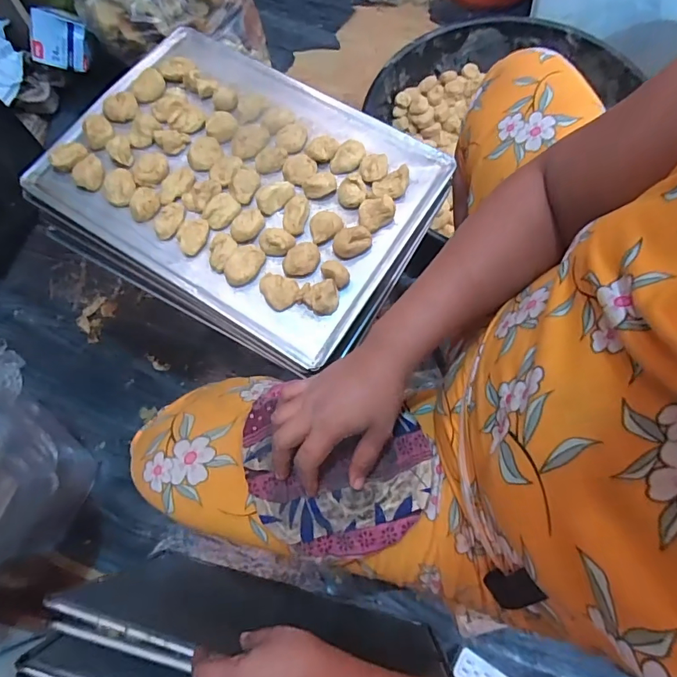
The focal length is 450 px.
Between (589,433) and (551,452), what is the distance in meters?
0.022

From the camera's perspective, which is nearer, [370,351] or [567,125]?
[370,351]

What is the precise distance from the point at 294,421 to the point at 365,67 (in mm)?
1034

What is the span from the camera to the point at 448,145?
3.190 feet

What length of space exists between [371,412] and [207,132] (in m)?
0.434

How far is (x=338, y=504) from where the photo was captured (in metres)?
0.401

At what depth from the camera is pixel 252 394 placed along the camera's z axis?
0.472 meters

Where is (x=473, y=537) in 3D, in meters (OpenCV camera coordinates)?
(0.123, 0.182, 0.407)

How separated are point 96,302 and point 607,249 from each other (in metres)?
0.915

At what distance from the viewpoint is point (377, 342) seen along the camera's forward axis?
394 mm

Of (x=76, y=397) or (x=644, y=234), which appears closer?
(x=644, y=234)

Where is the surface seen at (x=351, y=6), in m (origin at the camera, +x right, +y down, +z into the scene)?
(0.032, -0.858, 1.151)

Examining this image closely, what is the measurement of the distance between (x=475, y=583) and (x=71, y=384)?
0.770 meters

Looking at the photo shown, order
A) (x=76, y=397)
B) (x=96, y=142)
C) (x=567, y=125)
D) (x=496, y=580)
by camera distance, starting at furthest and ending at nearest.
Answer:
(x=76, y=397) → (x=96, y=142) → (x=567, y=125) → (x=496, y=580)

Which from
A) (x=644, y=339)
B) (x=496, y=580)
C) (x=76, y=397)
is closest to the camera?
(x=644, y=339)

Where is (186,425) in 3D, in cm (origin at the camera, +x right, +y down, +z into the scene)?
(-15.1, 8.7, 44.5)

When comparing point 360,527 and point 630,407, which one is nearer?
point 630,407

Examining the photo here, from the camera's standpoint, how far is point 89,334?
34.54 inches

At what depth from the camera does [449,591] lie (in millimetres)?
428

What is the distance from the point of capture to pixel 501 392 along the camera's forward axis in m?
0.343

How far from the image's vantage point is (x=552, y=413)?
0.252 m

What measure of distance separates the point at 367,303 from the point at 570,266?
0.251 m

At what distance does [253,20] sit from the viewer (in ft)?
3.437
